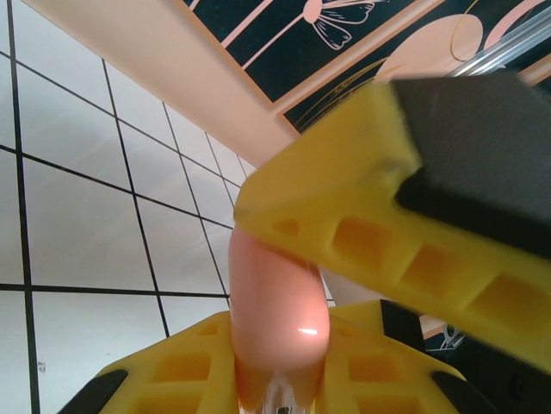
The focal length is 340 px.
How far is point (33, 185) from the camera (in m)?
0.229
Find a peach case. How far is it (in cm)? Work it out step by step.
Location: (275, 302)
Edge pixels: (232, 320), (328, 318)
Size in pixels = sqrt((328 - 232)**2 + (320 - 318)**2) = 96 px
Real size ~ 2.0 cm
Depth = focal length * real size / size in pixels = 340 * 2.0 / 96 = 7.1 cm
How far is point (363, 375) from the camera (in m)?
0.070
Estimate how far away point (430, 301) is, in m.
0.057
